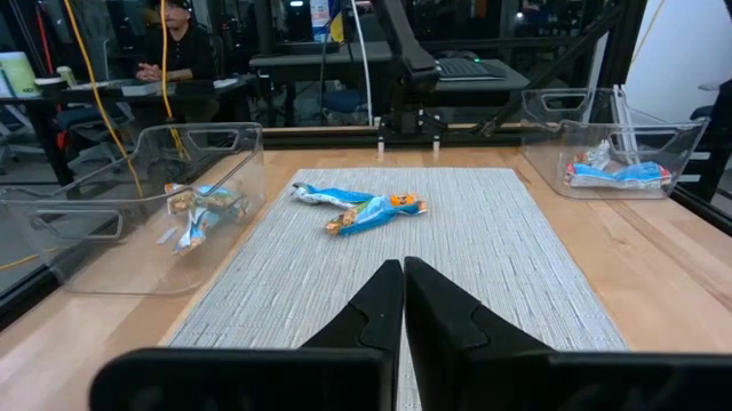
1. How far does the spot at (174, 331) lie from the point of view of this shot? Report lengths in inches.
12.0 inches
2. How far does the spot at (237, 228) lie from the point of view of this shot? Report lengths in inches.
17.4 inches
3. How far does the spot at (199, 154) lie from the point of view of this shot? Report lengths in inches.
20.9 inches
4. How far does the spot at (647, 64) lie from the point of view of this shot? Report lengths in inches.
72.2 inches
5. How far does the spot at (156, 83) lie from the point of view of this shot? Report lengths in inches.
68.5 inches
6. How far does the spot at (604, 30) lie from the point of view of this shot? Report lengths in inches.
23.3 inches
